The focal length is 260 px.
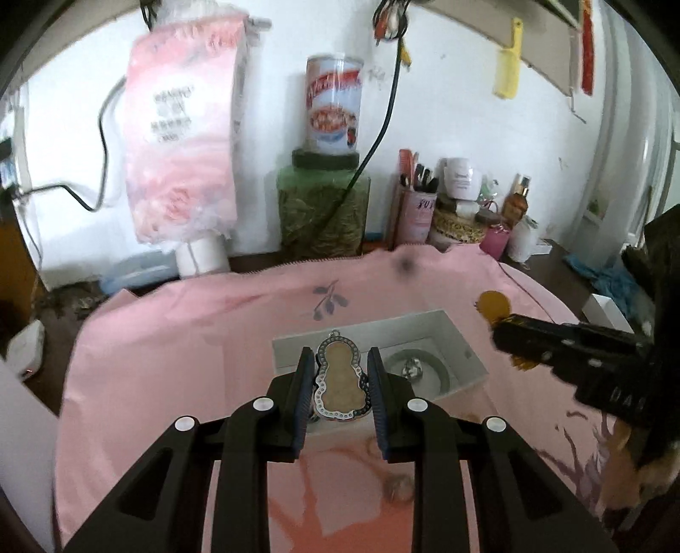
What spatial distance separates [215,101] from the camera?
184 mm

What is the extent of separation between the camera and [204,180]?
22.7 centimetres

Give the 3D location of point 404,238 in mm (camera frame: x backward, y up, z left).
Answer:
(-411, 82, -104)

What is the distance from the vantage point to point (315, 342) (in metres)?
0.241

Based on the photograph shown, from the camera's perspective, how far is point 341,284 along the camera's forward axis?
35.5 cm

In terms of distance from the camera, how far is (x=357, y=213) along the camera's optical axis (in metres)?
0.324

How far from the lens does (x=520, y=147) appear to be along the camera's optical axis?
406 mm

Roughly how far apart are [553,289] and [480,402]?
37.6cm

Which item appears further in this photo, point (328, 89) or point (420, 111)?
point (420, 111)

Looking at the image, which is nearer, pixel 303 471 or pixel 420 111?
pixel 303 471

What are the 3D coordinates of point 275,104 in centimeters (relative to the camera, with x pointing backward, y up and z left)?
(-27.8, 24.5, 8.7)

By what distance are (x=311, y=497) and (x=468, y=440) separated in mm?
162

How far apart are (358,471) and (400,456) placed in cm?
15.1

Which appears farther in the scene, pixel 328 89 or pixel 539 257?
pixel 539 257

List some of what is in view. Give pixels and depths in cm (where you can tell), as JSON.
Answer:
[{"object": "white jewelry box", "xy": [463, 346], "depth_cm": 24.1}, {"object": "pink cloth", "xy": [170, 361], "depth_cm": 23.2}, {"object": "jade bangle", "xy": [437, 372]}, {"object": "green jar", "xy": [323, 213], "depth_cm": 30.7}, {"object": "tissue pack", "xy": [181, 158], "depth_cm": 20.5}, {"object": "gourd-shaped pendant", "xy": [340, 385], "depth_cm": 10.9}]

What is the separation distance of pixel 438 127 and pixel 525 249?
0.309 m

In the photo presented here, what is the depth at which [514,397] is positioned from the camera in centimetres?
22.9

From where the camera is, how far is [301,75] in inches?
10.22
